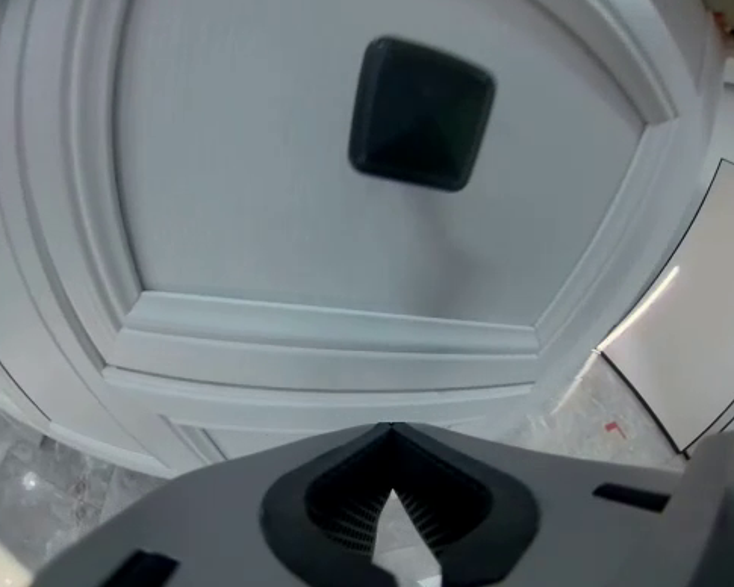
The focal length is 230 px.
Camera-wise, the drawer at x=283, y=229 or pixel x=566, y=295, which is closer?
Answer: the drawer at x=283, y=229
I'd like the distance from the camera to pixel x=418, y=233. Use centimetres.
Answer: approximately 8.3 centimetres
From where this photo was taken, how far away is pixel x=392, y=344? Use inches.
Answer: approximately 4.2 inches
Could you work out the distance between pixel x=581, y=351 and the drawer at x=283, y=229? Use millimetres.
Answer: approximately 239 millimetres
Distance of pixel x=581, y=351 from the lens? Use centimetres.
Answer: approximately 14.7 centimetres
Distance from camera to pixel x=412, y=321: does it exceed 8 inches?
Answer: no
